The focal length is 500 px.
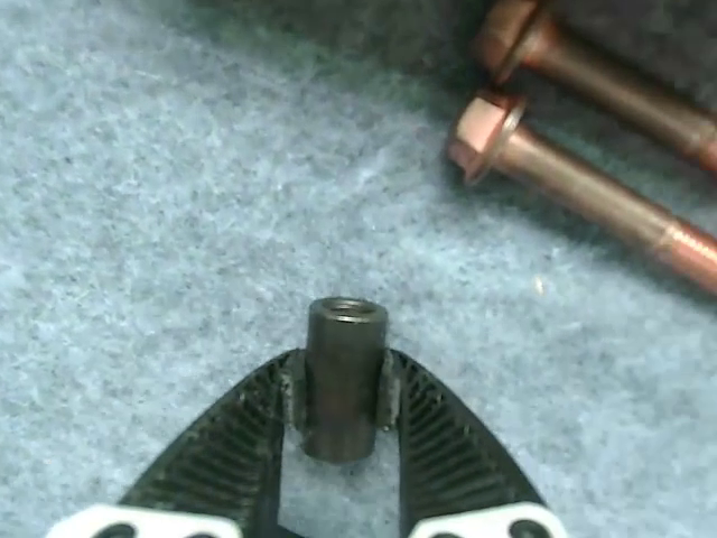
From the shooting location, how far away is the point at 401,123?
4.30 inches

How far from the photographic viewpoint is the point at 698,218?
104 millimetres

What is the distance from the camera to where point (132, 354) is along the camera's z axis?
0.13 meters

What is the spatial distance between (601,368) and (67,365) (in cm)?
13.6

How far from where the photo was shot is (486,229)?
111 mm

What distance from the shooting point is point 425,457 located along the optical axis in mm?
90

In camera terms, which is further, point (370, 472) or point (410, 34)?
point (370, 472)

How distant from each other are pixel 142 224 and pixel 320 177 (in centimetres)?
4.7

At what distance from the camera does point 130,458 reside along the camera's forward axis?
0.14m

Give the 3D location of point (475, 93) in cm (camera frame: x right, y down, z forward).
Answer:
(2.0, -3.3, 9.6)

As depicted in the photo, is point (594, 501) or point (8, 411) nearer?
point (594, 501)

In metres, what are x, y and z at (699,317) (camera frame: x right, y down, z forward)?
(0.070, 0.010, 0.109)

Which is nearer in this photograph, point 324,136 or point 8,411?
point 324,136

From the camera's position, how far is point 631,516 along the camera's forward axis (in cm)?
12.1

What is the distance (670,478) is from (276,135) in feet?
0.39

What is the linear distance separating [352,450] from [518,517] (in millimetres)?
48

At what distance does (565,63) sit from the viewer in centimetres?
9.2

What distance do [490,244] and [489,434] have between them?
4.1 centimetres

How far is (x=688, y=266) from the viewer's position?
0.329 ft

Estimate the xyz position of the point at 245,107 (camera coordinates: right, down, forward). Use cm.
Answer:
(-2.8, -3.6, 11.4)

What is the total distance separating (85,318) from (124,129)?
5.1cm
